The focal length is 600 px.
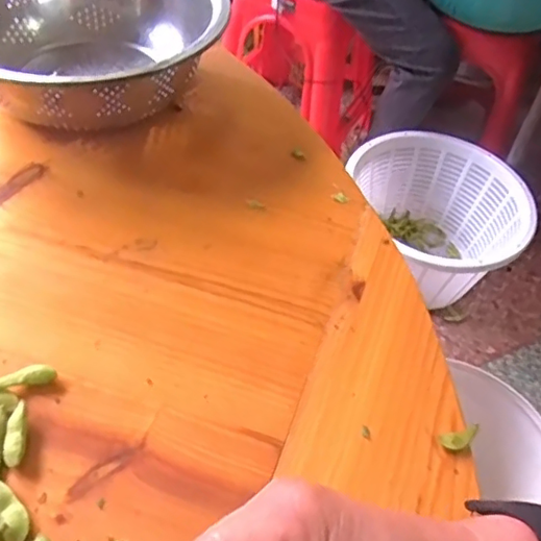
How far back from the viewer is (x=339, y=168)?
495 millimetres

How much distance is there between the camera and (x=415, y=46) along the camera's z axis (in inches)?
50.41

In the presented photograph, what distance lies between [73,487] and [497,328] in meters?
1.202

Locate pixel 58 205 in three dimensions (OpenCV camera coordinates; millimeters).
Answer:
(-156, -48, 445)

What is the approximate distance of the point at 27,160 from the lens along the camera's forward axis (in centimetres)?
47.0

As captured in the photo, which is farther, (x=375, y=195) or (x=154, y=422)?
(x=375, y=195)

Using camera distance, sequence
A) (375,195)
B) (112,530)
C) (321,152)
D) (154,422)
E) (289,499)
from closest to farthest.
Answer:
(289,499), (112,530), (154,422), (321,152), (375,195)

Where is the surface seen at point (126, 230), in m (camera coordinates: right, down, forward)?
(-0.103, -0.029, 0.434)

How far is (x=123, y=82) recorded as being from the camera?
1.444 ft

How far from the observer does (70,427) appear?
338 mm

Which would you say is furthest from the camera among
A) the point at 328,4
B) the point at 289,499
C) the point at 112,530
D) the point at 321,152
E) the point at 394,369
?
the point at 328,4

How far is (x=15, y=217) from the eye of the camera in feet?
1.422

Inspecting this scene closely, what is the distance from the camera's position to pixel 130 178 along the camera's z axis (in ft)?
1.553

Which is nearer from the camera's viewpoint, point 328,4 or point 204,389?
point 204,389

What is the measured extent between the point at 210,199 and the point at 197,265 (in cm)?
6.8

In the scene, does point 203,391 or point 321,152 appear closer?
point 203,391

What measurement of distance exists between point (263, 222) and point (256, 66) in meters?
1.570

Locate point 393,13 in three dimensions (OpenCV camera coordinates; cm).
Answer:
(25.4, -53.1, 122.7)

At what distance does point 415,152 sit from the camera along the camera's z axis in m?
1.380

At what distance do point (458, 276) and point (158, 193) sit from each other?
830mm

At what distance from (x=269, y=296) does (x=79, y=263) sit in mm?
131

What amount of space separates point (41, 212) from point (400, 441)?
294 mm

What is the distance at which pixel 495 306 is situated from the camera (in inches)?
55.11
